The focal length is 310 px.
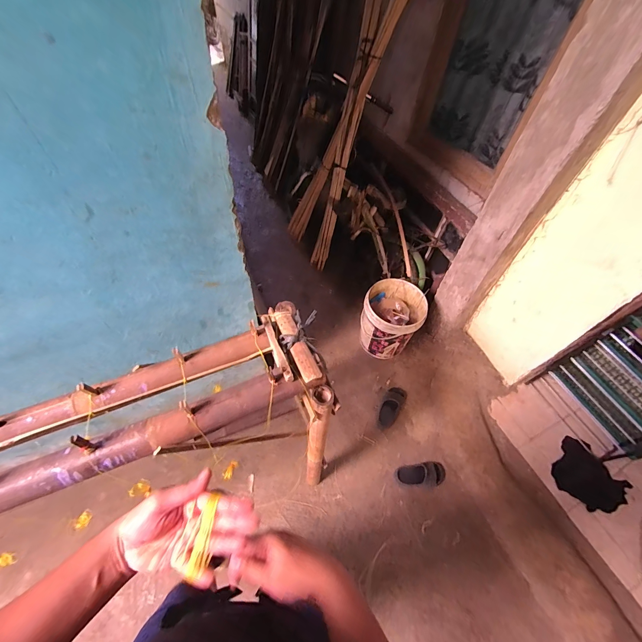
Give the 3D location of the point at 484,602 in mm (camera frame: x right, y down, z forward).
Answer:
(652, 1118, 1228)

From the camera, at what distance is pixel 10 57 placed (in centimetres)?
45.1

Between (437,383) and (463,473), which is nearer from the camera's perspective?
(463,473)

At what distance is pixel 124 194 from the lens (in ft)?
2.083

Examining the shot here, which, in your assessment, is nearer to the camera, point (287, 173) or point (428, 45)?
point (428, 45)

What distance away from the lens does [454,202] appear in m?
1.533

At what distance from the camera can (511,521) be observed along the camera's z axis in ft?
4.430

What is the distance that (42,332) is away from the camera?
0.808m

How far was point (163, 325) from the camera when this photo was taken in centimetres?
97.1

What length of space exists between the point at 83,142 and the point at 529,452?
201.1 centimetres

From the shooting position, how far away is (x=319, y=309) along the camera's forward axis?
1.955 m

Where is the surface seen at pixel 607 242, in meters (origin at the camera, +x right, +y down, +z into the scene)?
(0.993, -0.272, 1.069)

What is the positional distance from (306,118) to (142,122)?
6.213 feet

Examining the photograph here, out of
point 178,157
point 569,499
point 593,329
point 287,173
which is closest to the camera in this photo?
point 178,157

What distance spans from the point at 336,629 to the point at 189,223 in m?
0.766

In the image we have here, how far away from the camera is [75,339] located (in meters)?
0.867

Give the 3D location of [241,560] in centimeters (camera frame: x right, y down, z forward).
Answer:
(-10.4, 31.3, 40.4)

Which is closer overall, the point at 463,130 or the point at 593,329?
the point at 593,329

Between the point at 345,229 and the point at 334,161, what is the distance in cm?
41.7

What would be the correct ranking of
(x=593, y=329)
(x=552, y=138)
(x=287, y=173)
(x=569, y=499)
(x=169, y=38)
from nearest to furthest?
(x=169, y=38)
(x=552, y=138)
(x=593, y=329)
(x=569, y=499)
(x=287, y=173)

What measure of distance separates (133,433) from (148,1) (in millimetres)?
717

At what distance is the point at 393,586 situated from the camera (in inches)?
48.34

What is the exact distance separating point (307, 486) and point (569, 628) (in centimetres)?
111.6
